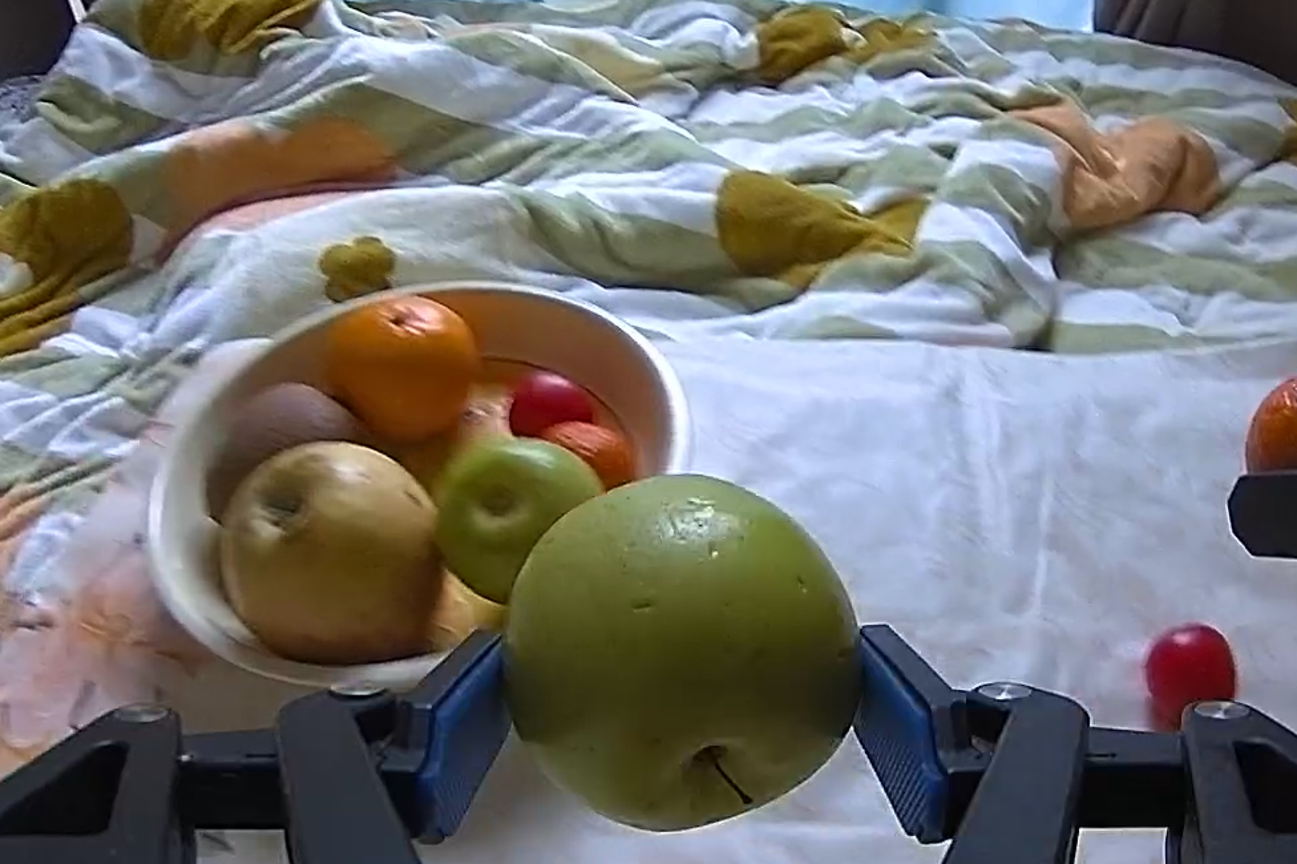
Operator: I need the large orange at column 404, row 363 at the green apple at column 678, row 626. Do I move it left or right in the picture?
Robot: right
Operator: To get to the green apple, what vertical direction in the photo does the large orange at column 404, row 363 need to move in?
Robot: down
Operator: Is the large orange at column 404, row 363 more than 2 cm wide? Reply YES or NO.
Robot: YES
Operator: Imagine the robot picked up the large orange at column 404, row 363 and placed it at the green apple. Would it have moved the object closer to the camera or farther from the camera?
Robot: closer
